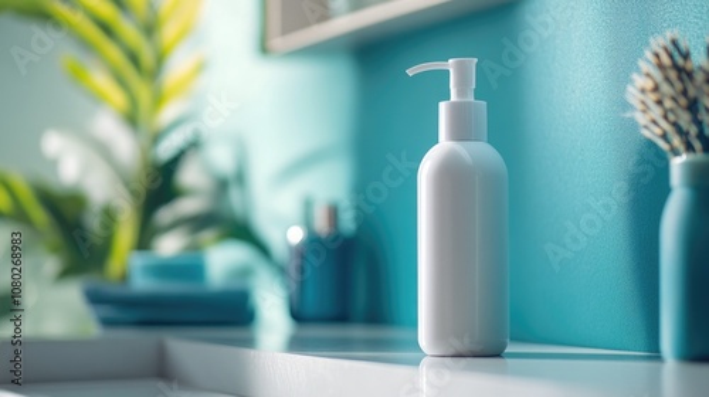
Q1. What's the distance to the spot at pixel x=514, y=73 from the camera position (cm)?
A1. 129.3cm

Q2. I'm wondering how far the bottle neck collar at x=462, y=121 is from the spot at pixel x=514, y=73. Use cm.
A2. 20.8cm

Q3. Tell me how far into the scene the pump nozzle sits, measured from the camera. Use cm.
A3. 110.3cm

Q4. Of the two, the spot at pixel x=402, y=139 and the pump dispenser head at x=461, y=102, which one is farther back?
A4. the spot at pixel x=402, y=139

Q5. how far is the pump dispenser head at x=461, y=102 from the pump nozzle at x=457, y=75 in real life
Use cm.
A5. 2.0cm

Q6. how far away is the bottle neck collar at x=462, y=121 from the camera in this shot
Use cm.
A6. 109.7cm

